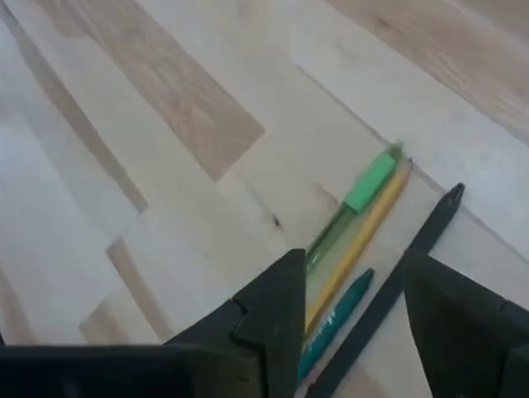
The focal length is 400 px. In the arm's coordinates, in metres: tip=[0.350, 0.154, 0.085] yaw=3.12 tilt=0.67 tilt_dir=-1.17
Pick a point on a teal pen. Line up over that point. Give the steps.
Teal pen: at (335, 310)
Going straight down, the gripper lands at: (401, 279)
Gap right in the image ≈ -0.034 m
Gap up in the image ≈ -0.015 m
Image right, in the arm's axes = (cos(yaw), sin(yaw)) = (cos(3.12), sin(3.12)) = (-1.000, 0.022)
Image up, in the arm's axes = (-sin(yaw), cos(yaw)) = (-0.022, -1.000)
Move = gap right * image right + gap up * image up = -0.034 * (-1.000, 0.022) + (-0.015) * (-0.022, -1.000) = (0.034, 0.014) m
Goal = tip + move = (0.350, 0.154) + (0.034, 0.014) = (0.384, 0.168) m
Distance to move = sqrt(0.034^2 + 0.014^2) = 0.037 m
Already lined up (within 0.02 m)? 0.037 >= 0.02, so no
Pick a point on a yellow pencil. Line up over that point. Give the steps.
Yellow pencil: at (356, 246)
Going straight down, the gripper lands at: (401, 279)
Gap right in the image ≈ -0.022 m
Gap up in the image ≈ 0.019 m
Image right, in the arm's axes = (cos(yaw), sin(yaw)) = (cos(3.12), sin(3.12)) = (-1.000, 0.022)
Image up, in the arm's axes = (-sin(yaw), cos(yaw)) = (-0.022, -1.000)
Move = gap right * image right + gap up * image up = -0.022 * (-1.000, 0.022) + 0.019 * (-0.022, -1.000) = (0.022, -0.019) m
Goal = tip + move = (0.350, 0.154) + (0.022, -0.019) = (0.372, 0.135) m
Distance to move = sqrt(0.022^2 + (-0.019)^2) = 0.029 m
Already lined up (within 0.02 m)? 0.029 >= 0.02, so no
